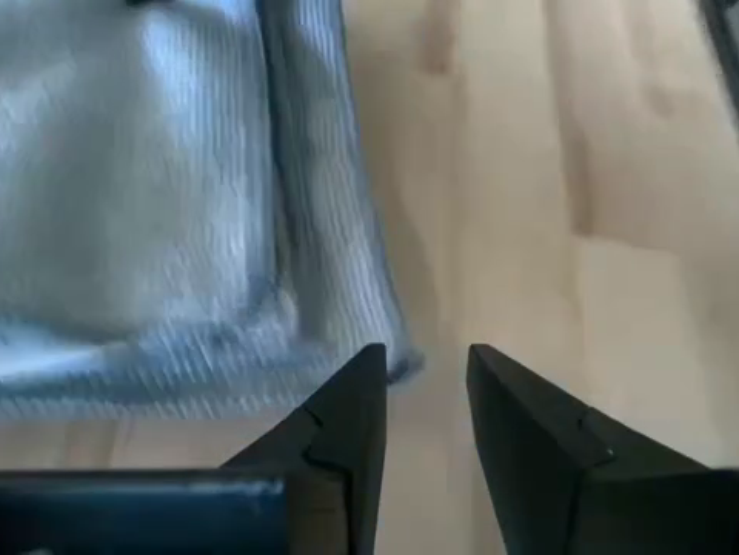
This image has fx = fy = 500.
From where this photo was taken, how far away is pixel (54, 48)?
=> Its depth is about 5.3in.
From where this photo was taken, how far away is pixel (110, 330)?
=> Its depth is about 4.5in.
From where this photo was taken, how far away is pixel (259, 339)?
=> Its depth is about 4.8in.
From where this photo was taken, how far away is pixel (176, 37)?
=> Its depth is about 5.6in.
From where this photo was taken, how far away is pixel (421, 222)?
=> Its depth is about 6.0in.
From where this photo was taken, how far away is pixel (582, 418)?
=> Its depth is about 2.7in.
